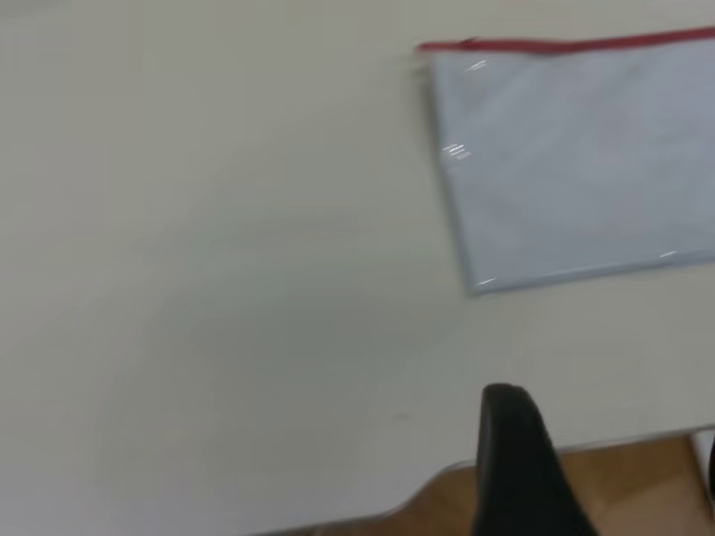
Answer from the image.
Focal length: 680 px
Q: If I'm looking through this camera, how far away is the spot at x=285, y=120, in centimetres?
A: 58.8 centimetres
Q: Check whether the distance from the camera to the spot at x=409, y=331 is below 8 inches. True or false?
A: False
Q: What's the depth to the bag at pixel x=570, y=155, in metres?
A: 0.575 metres
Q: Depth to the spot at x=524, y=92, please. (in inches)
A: 23.8 inches
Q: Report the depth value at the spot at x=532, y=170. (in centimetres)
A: 56.7 centimetres
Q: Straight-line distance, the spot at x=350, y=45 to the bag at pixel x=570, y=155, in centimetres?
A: 22.2 centimetres
